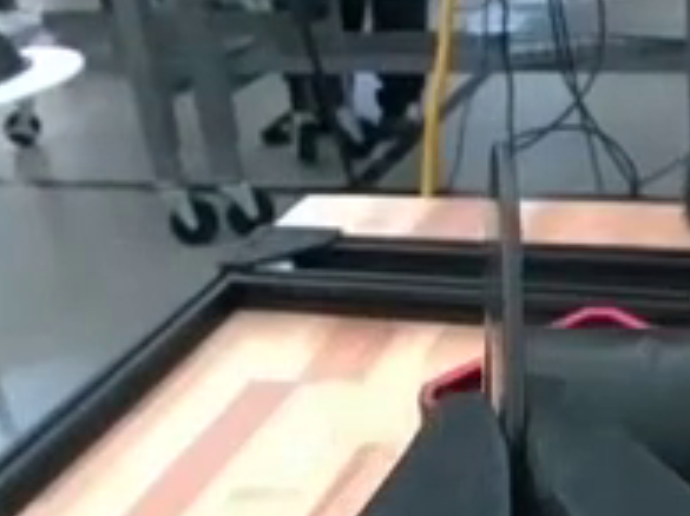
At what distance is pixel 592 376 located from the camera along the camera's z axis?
0.376 ft

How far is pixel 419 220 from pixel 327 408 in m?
0.220

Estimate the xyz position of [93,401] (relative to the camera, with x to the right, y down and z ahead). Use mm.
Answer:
(-131, 75, 609)

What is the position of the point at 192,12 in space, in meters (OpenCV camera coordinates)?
(-0.343, -0.559, 2.619)

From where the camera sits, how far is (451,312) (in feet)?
2.157

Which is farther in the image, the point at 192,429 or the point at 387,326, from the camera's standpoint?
the point at 387,326

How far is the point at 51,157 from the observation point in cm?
356.4

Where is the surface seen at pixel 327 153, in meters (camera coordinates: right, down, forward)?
(-0.045, -0.284, 3.126)

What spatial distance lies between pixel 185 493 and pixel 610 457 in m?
0.480

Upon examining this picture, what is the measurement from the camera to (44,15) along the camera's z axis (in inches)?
129.38

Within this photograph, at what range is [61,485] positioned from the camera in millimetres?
569

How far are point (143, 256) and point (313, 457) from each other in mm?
2251

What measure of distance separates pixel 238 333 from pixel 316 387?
3.48 inches

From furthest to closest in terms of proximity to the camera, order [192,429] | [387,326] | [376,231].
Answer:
1. [376,231]
2. [387,326]
3. [192,429]

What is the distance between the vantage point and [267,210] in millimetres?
2835

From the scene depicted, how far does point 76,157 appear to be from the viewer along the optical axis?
3.526 meters

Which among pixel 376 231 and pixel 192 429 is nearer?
pixel 192 429

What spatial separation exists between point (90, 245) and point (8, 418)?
832mm

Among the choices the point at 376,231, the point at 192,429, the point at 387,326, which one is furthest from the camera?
the point at 376,231

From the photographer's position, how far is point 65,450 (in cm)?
58.4

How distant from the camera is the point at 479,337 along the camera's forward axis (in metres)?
0.640

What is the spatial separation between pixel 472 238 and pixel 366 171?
226.5 cm
